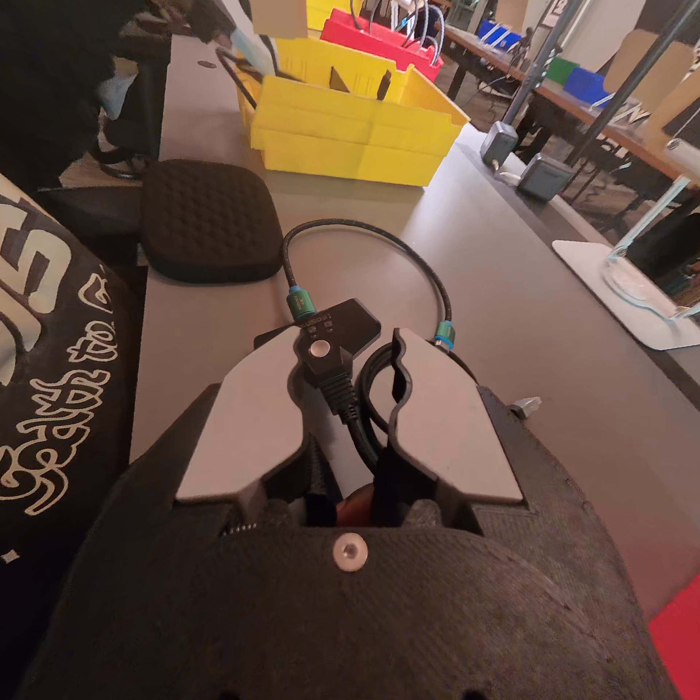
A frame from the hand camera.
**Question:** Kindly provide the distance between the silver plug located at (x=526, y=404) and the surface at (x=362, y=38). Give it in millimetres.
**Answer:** 863 mm

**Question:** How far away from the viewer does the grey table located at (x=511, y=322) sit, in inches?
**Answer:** 13.7 in

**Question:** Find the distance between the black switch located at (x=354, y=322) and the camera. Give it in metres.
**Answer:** 0.216 m

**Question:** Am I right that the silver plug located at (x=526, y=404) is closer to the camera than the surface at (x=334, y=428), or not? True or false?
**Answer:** False

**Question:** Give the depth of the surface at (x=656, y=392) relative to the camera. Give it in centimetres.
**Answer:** 34.3 cm

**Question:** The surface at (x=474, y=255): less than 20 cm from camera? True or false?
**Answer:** False

